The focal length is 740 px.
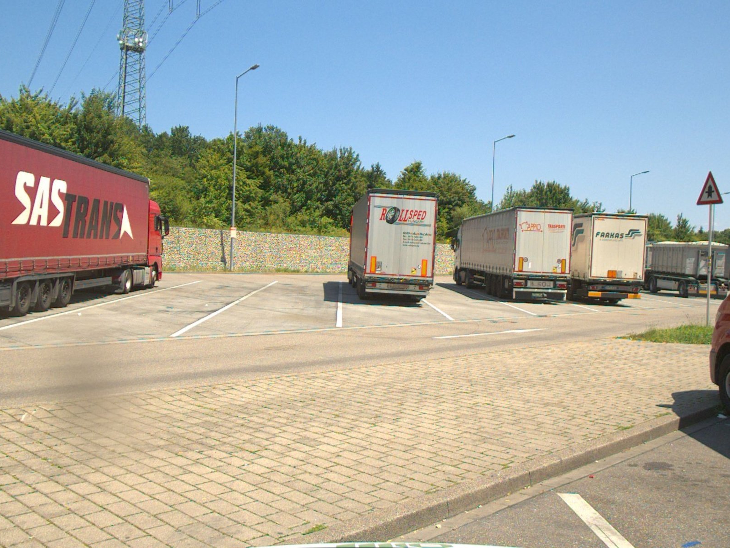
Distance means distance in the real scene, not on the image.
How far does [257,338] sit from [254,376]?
5.72 m

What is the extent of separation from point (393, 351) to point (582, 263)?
23304mm

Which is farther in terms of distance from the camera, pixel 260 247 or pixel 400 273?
pixel 260 247

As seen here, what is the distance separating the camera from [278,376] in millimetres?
8932

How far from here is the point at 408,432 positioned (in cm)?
638

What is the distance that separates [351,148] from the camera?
63290 millimetres

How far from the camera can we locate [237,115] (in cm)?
4764

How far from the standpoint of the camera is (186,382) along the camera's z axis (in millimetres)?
9224

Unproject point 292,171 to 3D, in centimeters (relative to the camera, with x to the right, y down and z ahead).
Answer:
(-566, -765, 5750)

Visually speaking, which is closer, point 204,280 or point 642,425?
point 642,425

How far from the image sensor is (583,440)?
21.0 feet

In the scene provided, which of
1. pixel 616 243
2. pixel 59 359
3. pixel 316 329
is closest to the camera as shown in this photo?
pixel 59 359

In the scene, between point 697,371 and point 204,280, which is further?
point 204,280

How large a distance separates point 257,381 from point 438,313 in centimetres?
1637

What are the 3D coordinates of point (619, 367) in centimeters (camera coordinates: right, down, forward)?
(376, 132, 1094)

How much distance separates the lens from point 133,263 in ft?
85.7

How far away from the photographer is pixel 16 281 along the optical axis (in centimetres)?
1686

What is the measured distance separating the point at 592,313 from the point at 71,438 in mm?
23998

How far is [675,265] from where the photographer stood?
4802 cm

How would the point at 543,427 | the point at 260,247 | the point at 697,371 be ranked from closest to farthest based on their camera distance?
the point at 543,427 < the point at 697,371 < the point at 260,247

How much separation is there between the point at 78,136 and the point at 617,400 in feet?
136

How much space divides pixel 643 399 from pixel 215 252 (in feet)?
136

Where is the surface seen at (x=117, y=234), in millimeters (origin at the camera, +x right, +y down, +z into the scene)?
(-8136, -1240, 24156)
